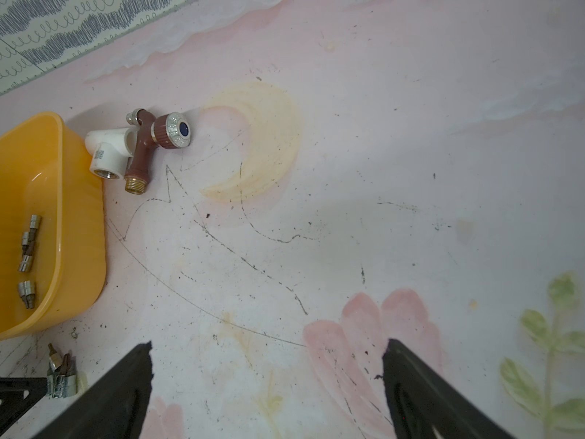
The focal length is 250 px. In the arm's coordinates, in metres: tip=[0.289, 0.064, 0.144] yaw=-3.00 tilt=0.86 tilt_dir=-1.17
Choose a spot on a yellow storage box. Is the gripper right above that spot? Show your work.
Yellow storage box: pixel (80, 212)
Going straight down, the gripper lands at: (307, 331)
Offset right in the image: about -0.241 m
Offset up in the image: about 0.109 m
Image right, in the arm's axes = (cos(yaw), sin(yaw)) = (cos(-3.00), sin(-3.00)) = (-0.990, -0.141)
Image up, in the arm's axes = (-sin(yaw), cos(yaw)) = (0.141, -0.990)
Move = offset right * image right + offset up * image up = -0.241 * (-0.990, -0.141) + 0.109 * (0.141, -0.990) = (0.254, -0.074) m
Target = tip + move = (0.289, 0.064) + (0.254, -0.074) = (0.543, -0.010) m
Distance to move = sqrt(0.254^2 + (-0.074)^2) = 0.265 m
Lined up (within 0.02 m)? 0.265 >= 0.02, so no
